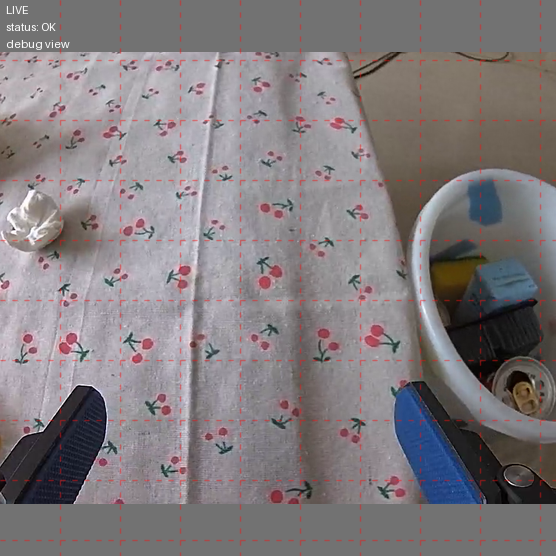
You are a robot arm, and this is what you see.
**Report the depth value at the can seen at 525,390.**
0.229m.

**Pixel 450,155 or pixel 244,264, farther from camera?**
Pixel 450,155.

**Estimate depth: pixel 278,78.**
0.287m.

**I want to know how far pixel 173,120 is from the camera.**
0.263m.

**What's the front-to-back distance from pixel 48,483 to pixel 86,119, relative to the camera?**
0.195m.

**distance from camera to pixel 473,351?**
0.298m.

